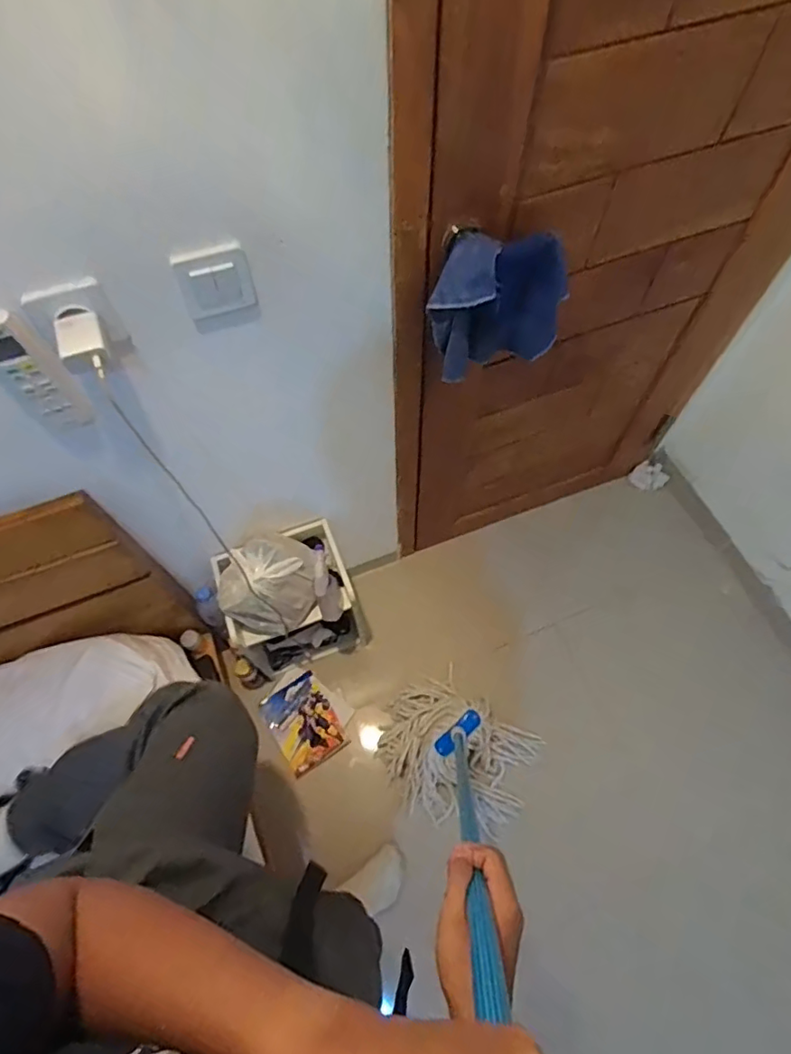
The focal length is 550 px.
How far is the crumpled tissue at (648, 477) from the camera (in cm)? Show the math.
Edge pixels: (628, 477), (669, 477)
Actual span ~ 12.7 cm
Apparent span = 669 - 628 = 41 px
Depth = focal length * actual span / apparent span = 550 * 12.7 / 41 = 170.4 cm
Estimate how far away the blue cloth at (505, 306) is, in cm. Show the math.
Edge pixels: (463, 232), (462, 380)
Actual span ~ 20.8 cm
Apparent span = sqrt((463 - 462)**2 + (380 - 232)**2) = 148 px
Depth = focal length * actual span / apparent span = 550 * 20.8 / 148 = 77.3 cm
